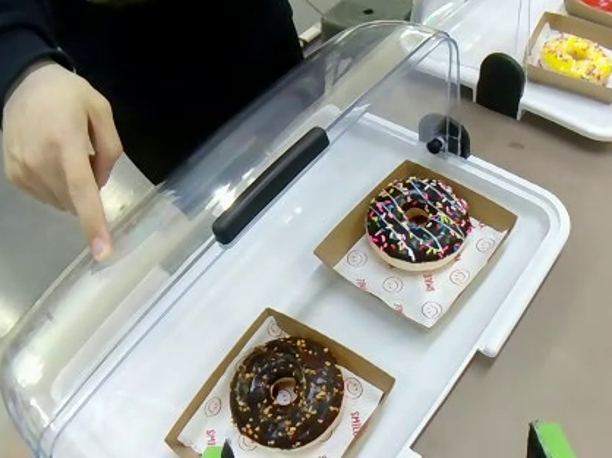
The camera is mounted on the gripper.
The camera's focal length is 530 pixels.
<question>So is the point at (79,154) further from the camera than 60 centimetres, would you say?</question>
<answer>No.</answer>
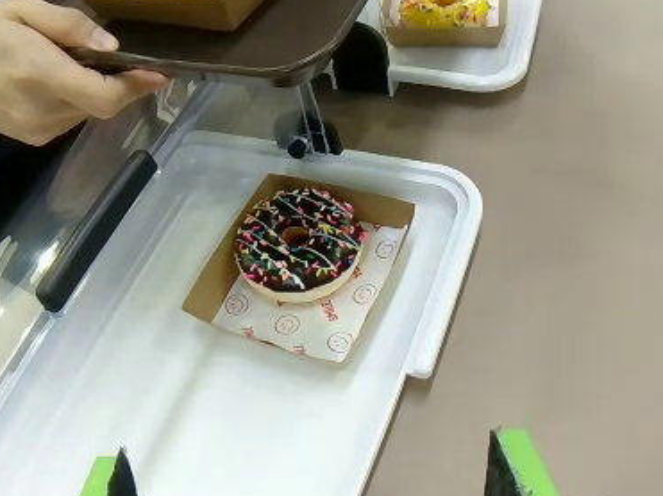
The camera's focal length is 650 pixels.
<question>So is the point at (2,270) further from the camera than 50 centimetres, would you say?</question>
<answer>No.</answer>
